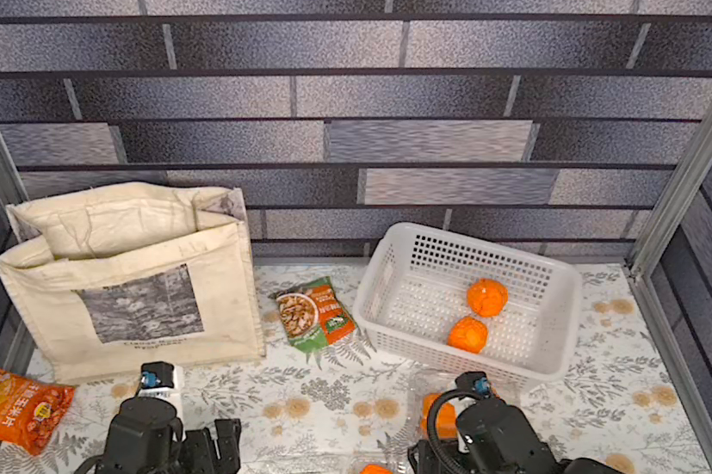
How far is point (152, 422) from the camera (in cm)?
60.2
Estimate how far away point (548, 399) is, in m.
1.039
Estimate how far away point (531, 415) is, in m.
1.016
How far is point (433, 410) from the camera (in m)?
0.666
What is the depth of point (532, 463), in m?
0.617
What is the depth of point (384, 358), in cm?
108.9
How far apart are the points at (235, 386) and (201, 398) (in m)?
0.059
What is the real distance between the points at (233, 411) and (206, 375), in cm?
8.8
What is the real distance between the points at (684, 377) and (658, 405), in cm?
14.1
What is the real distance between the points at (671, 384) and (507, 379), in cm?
30.3
